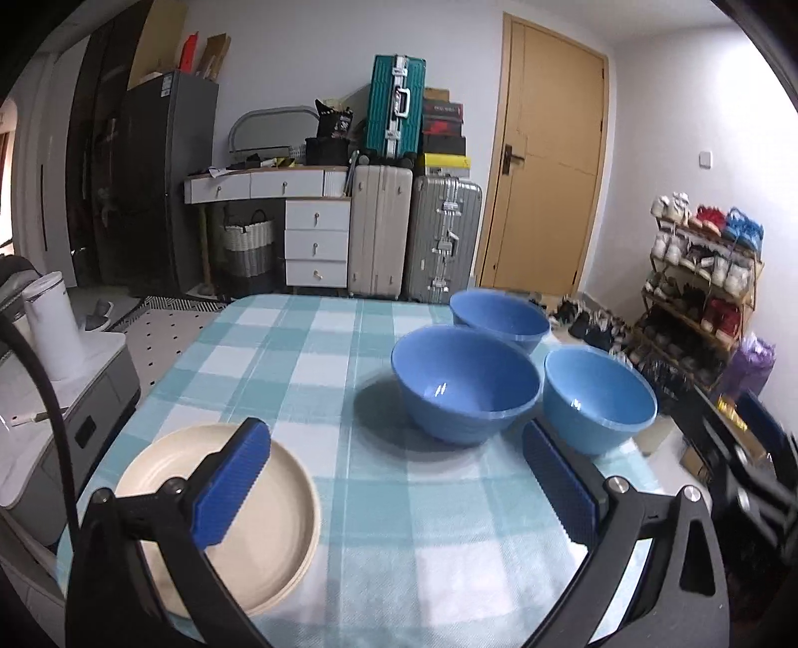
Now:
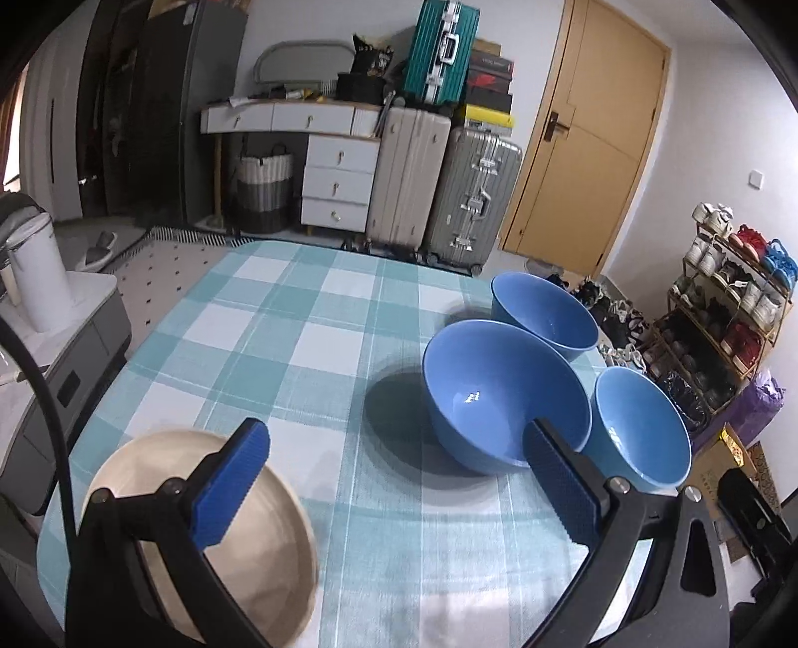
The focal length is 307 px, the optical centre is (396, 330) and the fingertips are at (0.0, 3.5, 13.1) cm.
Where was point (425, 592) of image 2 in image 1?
[418, 545]
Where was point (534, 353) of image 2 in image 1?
[488, 345]
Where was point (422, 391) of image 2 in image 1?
[400, 389]
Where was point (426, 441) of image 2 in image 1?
[407, 427]
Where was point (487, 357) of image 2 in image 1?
[448, 353]
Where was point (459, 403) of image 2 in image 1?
[431, 394]
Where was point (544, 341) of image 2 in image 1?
[498, 336]
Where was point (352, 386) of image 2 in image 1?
[343, 394]
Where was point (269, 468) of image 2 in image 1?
[281, 448]
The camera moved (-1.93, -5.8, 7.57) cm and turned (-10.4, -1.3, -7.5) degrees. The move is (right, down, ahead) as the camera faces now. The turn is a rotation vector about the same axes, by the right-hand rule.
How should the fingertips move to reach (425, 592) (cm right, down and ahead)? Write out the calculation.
Match in image 1: (418, 545)
Lens distortion: too large to triangulate
Depth ≈ 17.2 cm
Right of the camera ≈ 2.2 cm
Down from the camera ≈ 20.3 cm
From the fingertips = (right, down, depth) - fingertips = (2.2, 20.3, 17.2) - (0.0, 3.5, 13.1) = (2.2, 16.8, 4.1) cm
Between the fingers? no
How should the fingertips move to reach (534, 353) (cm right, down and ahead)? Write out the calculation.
Match in image 1: (488, 345)
Lens distortion: small
Corrected for the turn = (488, 345) rotated by (10.4, 1.3, 7.5) degrees = (497, 302)
Shift in y = 302 - 353 = -51 px
Pixels from centre = 302 - 330 = -28 px
Depth = (focal length × move down - pixels from centre × move ahead) / shift = (307 × (-5.8) - (-28) × 7.57) / (-51) = (-1780.6 - (-211.96)) / (-51) = -1568.64 / (-51) = 30.8 cm
Right of the camera ≈ 15.0 cm
Down from the camera ≈ 2.4 cm
From the fingertips = (right, down, depth) - fingertips = (15.0, 2.4, 30.8) - (0.0, 3.5, 13.1) = (15.0, -1.1, 17.7) cm
Between the fingers? no
